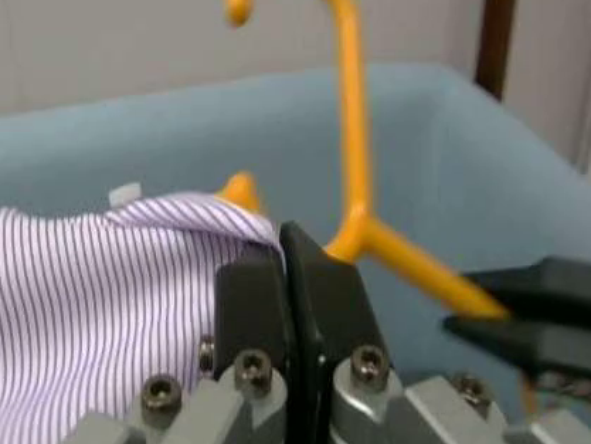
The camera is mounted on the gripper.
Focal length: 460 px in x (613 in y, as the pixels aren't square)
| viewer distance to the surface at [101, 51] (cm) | 58 |
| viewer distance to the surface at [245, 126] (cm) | 61 |
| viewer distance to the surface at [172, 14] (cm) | 61 |
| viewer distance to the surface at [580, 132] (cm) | 110 |
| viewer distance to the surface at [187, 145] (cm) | 58 |
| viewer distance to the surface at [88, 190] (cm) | 52 |
